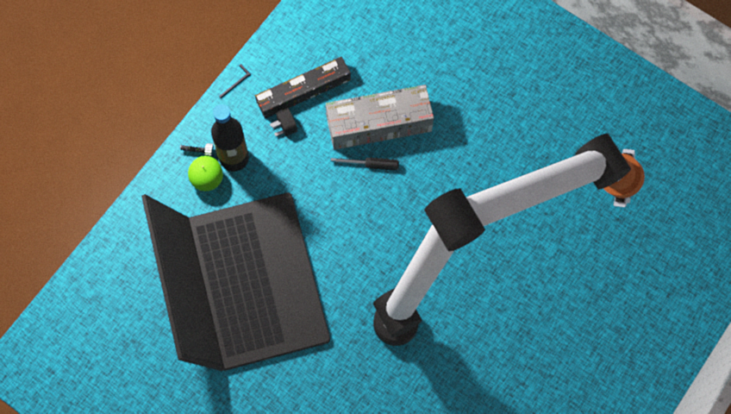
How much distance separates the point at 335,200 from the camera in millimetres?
2305

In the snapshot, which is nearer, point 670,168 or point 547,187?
point 547,187

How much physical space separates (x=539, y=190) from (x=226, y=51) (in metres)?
1.565

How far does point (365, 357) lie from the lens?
220.7 centimetres

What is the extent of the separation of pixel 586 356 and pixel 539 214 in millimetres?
292

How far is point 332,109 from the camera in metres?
2.290

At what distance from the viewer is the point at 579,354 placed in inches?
87.10

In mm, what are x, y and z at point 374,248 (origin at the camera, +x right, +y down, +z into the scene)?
(18, 81, 2275)

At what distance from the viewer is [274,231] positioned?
2.271 m

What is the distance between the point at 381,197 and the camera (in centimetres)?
230.8

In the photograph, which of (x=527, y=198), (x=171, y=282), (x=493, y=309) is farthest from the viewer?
(x=493, y=309)

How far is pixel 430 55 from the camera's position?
2.406 metres

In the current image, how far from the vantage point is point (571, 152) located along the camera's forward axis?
2.341 m

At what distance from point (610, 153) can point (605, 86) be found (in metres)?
0.493

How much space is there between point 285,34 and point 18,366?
84.4 centimetres

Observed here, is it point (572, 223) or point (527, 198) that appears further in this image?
point (572, 223)

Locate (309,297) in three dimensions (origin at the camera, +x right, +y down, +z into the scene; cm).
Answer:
(-10.7, 17.3, 223.0)
